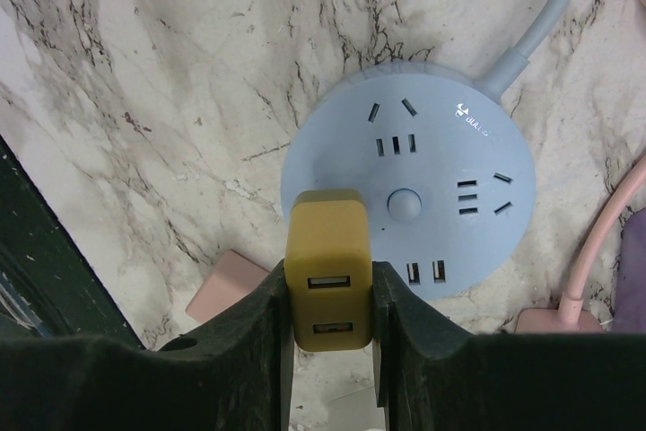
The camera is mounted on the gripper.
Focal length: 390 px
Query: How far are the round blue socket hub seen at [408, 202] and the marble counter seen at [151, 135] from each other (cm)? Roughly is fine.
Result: Roughly 13 centimetres
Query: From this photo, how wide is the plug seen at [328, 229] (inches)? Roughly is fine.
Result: Roughly 1 inch
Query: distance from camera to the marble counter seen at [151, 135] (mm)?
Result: Roughly 192 millimetres
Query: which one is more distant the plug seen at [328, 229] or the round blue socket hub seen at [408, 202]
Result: The round blue socket hub
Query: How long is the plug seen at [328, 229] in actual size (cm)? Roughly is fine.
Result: Roughly 5 centimetres
